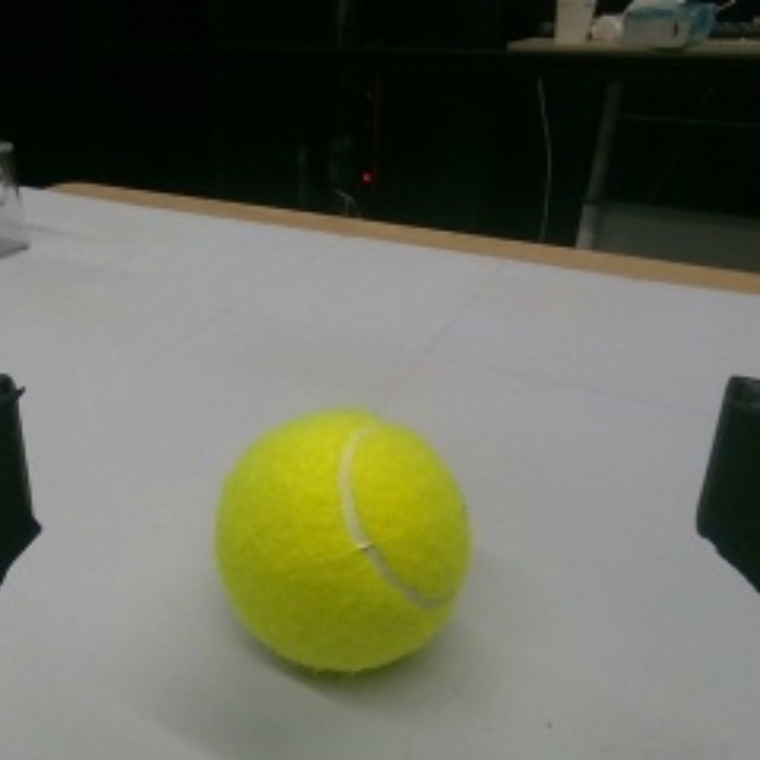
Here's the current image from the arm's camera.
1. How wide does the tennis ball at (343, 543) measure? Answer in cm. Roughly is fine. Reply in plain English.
I'd say 6 cm.
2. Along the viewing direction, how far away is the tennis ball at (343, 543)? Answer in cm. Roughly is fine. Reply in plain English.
I'd say 15 cm.
